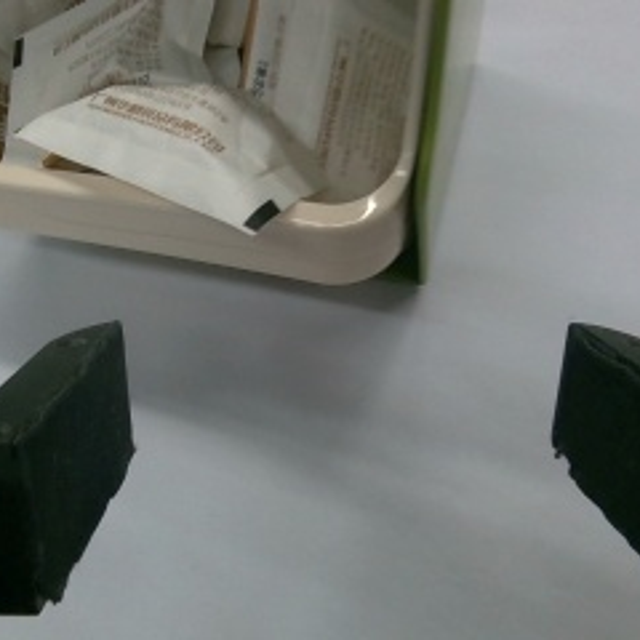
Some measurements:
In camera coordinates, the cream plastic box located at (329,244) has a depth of 11 cm.
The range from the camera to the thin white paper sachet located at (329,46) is 12 cm.
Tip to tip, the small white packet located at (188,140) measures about 5 cm.
